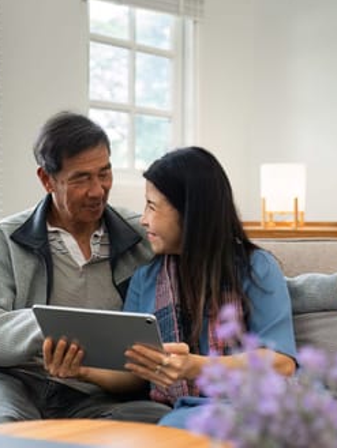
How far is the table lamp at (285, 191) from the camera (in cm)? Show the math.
Endpoints: (291, 163), (291, 227)
Physical size ≈ 31.6 cm
Size in the image = 227 − 163 = 64 px
Focal length ≈ 740 px
Depth = focal length × physical size ÷ size in the image = 740 × 31.6 ÷ 64 = 365.4 cm
